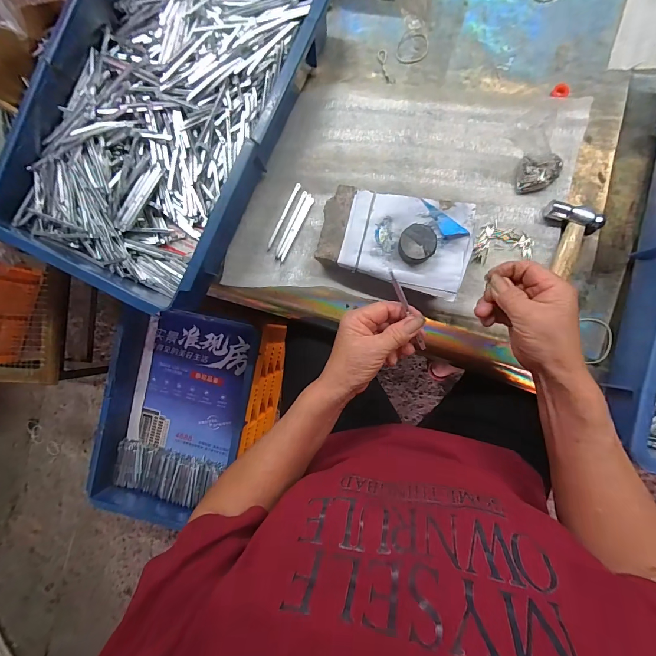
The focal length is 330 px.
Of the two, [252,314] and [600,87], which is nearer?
[600,87]

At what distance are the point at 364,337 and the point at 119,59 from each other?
17.57 inches

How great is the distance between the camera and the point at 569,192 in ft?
1.294

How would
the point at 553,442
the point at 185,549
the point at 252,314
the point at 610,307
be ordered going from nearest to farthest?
the point at 185,549, the point at 553,442, the point at 610,307, the point at 252,314

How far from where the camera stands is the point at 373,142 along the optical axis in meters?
0.408

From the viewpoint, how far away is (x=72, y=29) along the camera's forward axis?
38.9cm

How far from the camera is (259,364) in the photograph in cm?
71.2

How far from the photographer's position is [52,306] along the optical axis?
69.0 cm

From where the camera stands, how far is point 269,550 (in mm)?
238

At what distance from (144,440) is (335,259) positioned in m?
0.590

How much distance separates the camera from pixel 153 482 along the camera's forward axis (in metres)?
0.675

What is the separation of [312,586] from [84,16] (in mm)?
622

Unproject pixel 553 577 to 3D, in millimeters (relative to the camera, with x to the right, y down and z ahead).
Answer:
(140, 154, 208)

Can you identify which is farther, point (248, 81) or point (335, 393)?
point (248, 81)

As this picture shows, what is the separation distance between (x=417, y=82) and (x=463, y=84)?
0.180 ft

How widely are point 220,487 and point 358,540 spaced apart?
162mm

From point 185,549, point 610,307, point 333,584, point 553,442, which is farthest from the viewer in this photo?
point 610,307

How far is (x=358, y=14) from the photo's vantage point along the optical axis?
0.429m

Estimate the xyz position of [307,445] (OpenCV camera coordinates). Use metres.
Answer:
(-0.020, 0.116, 0.328)

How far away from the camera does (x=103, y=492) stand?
65.3 centimetres

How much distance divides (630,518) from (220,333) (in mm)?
662

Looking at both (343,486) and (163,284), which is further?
(163,284)

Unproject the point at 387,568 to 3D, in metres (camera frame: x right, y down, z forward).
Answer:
(0.038, 0.155, 0.215)
